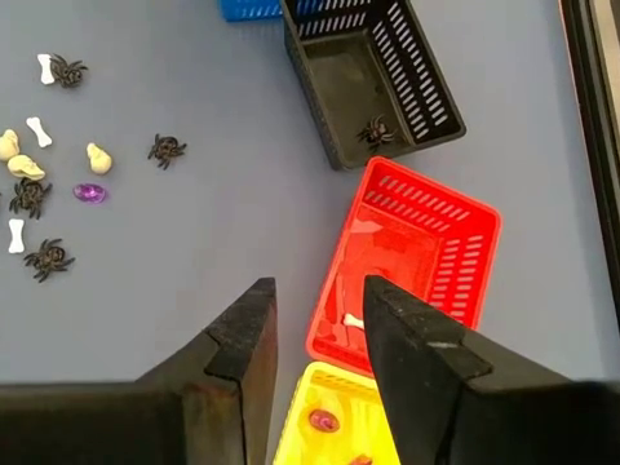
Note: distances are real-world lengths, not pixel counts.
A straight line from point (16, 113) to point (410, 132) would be 13.0 inches long.
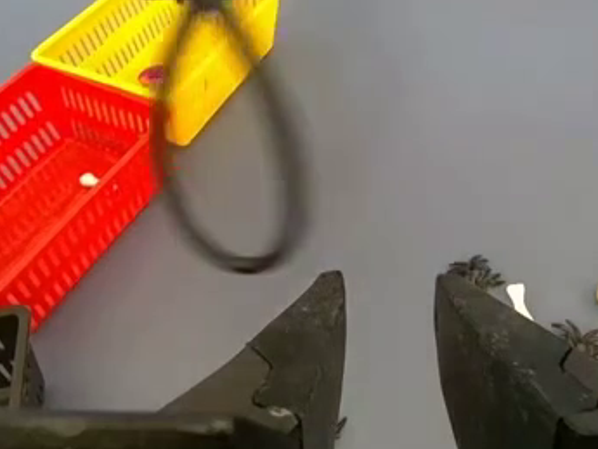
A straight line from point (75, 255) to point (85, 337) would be 1.7 inches long.
